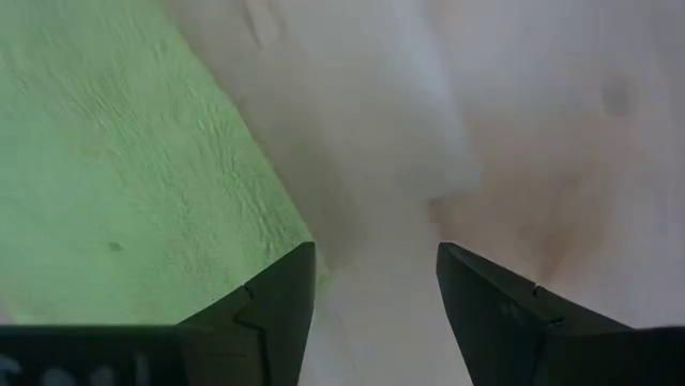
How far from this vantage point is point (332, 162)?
0.443ft

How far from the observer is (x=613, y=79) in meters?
0.114

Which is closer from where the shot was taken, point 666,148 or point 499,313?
point 499,313

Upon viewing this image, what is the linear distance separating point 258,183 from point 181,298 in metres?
0.066

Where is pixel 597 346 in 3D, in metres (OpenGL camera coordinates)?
(0.035, -0.021, -0.047)

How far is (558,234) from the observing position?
124mm

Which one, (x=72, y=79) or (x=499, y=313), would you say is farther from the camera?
(x=72, y=79)

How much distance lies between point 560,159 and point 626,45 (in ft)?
0.132

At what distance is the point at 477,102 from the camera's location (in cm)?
12.2

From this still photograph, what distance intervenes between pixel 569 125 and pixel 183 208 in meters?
0.153

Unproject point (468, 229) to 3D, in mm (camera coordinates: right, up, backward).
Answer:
(46, -13, -130)

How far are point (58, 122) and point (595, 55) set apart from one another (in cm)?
21.5

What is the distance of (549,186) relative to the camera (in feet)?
0.401

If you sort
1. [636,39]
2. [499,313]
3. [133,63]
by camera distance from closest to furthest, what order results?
[499,313] → [636,39] → [133,63]

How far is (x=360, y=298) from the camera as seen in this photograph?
14.1 centimetres

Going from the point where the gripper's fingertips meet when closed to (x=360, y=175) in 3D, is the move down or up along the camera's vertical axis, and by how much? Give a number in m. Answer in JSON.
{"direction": "up", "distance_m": 0.026}

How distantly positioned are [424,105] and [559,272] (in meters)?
0.078

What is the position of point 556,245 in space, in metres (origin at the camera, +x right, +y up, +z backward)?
(0.077, -0.018, -0.125)

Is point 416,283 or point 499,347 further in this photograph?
point 416,283

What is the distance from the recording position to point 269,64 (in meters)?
0.134

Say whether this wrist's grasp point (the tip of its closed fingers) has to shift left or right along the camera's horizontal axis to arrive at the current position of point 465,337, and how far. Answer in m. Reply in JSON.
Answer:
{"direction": "right", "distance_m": 0.020}

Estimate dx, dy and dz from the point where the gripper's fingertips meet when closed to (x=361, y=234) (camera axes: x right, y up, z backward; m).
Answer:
(-0.004, 0.003, -0.028)

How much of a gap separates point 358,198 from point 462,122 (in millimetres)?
47

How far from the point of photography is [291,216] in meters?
0.141

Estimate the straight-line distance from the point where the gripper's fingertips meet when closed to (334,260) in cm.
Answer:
3.6

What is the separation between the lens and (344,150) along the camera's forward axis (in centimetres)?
13.3

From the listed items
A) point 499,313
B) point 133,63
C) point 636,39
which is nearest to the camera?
point 499,313
